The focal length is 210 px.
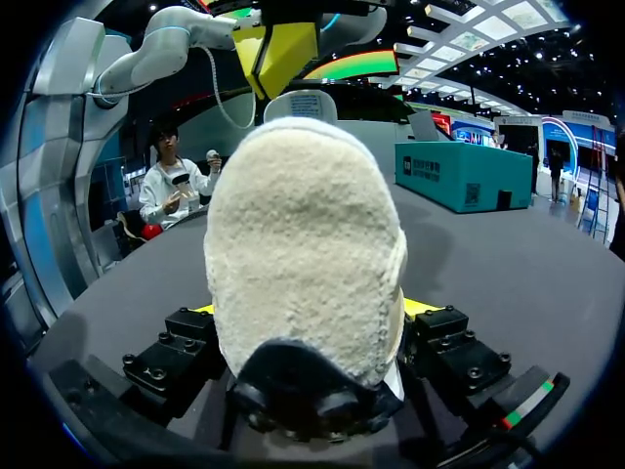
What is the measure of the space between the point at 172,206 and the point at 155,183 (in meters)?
0.253

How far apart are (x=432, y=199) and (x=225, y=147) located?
8.534 feet

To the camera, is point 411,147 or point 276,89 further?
point 411,147

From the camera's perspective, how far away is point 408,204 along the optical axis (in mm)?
418

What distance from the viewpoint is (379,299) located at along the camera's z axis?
0.174 feet

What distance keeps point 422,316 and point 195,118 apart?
318.3 centimetres

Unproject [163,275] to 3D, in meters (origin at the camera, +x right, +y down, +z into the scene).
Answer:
(-0.192, 0.063, 0.202)

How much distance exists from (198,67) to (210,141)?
4.137 feet

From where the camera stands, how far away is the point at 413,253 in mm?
224

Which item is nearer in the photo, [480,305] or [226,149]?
[480,305]

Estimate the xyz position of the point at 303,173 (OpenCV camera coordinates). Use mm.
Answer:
(-4, -13, 53)

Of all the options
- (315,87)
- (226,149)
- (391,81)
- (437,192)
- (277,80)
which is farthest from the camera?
(391,81)

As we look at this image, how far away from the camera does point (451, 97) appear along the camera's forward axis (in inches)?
158.60

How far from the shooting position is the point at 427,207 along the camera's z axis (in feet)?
1.275

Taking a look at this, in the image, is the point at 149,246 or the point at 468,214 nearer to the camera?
the point at 149,246

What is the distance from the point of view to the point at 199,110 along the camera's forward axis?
2277mm

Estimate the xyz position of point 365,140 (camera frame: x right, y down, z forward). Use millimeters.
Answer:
(606, -1048, 2370)

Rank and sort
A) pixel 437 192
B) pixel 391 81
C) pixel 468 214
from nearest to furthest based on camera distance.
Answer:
pixel 468 214
pixel 437 192
pixel 391 81

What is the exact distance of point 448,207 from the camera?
1.212 ft

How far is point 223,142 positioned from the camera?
7.713 ft

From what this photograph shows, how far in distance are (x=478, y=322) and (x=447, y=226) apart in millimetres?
217

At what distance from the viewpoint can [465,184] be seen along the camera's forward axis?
0.317 meters

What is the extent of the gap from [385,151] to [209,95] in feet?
8.362
